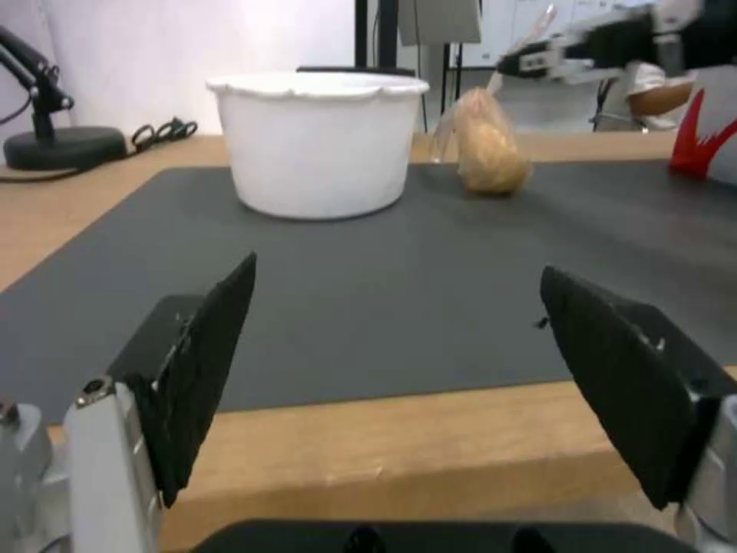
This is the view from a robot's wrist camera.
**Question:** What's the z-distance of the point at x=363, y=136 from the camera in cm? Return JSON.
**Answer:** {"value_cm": 33.4}

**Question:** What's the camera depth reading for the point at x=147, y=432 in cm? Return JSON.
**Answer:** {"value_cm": 7.7}

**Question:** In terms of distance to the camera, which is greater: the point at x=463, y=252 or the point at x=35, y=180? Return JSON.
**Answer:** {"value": "point at x=35, y=180"}

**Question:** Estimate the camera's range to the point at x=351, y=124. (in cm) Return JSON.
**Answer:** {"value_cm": 32.3}

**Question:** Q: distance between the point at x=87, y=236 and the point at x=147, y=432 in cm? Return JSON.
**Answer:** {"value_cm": 32.4}

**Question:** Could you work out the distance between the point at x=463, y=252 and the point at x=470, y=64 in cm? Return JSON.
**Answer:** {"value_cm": 277.4}

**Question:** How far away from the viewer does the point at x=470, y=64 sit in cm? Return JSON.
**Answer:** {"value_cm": 273.1}

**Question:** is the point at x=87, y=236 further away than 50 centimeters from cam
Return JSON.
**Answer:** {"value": false}

